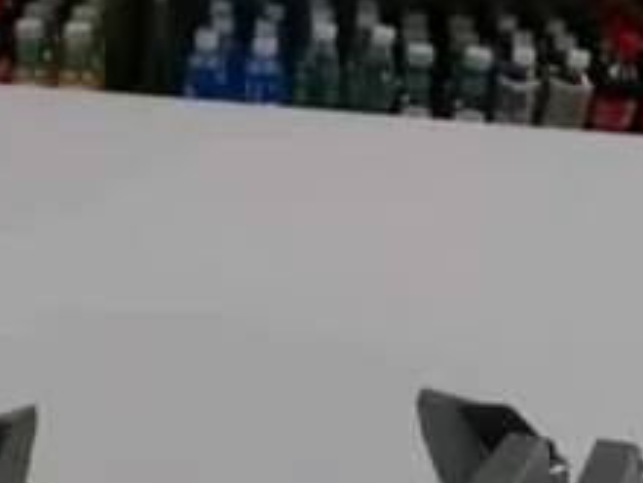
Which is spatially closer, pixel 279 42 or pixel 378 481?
pixel 378 481

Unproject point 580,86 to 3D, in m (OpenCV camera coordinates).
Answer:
(0.355, -0.217, 1.393)

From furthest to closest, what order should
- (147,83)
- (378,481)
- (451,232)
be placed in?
(147,83) > (451,232) > (378,481)

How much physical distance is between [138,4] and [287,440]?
3.127 feet

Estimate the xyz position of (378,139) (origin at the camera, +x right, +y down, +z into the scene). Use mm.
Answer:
(34, -64, 611)

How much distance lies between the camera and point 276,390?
0.413 m

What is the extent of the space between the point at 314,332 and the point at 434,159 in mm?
188

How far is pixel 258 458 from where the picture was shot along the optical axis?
382 mm

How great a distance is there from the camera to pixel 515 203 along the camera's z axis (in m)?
0.565

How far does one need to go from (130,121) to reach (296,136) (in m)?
0.104

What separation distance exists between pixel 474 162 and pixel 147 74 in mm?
795

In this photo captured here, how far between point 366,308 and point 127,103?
23.8 cm

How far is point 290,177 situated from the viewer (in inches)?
22.10

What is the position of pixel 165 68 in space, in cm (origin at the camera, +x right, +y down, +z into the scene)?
(-21.6, -23.6, 130.5)

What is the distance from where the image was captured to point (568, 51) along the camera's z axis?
1.416 meters

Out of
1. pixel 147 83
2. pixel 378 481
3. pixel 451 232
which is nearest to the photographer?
pixel 378 481

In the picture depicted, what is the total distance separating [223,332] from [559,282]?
177 mm

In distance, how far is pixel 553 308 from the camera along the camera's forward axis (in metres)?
0.486

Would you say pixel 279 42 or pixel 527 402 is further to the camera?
pixel 279 42

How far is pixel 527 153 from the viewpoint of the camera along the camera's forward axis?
2.028 feet

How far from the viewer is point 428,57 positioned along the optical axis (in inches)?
54.06

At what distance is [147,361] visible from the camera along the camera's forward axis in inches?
16.40
